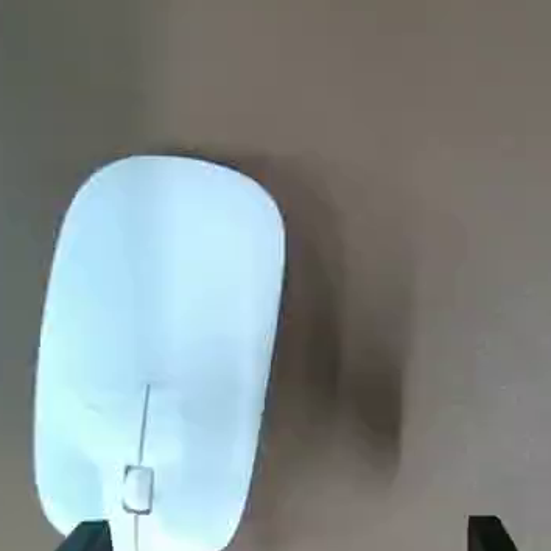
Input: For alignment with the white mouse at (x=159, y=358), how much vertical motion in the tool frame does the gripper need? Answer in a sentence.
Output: Seen from the wrist camera, the white mouse at (x=159, y=358) sits off the gripper axis vertically, at 1.7 inches up.
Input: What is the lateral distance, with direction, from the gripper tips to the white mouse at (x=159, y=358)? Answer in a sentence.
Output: To line the gripper up with the white mouse at (x=159, y=358), it needs to move 1.3 inches to the left.
